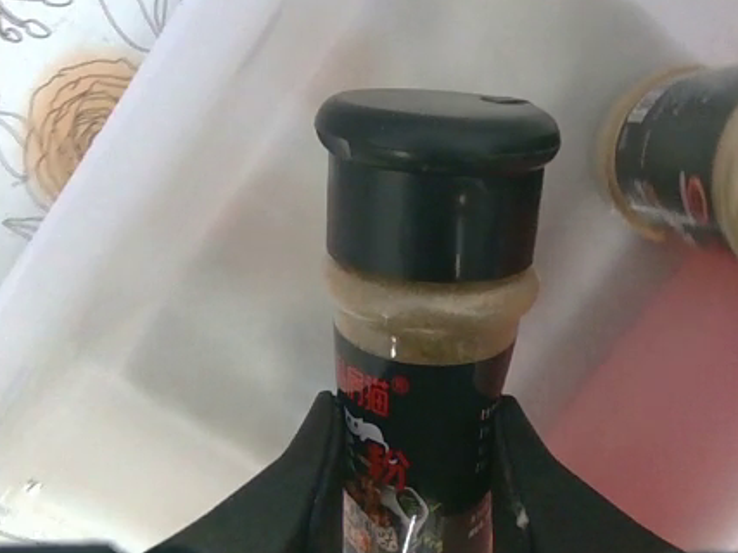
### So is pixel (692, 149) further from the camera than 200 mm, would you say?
Nope

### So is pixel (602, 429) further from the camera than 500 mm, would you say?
Nope

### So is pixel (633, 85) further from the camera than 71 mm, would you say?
Yep

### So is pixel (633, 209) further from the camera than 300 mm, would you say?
Nope

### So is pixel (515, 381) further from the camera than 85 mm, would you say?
Yep

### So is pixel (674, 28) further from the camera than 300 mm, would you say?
Nope

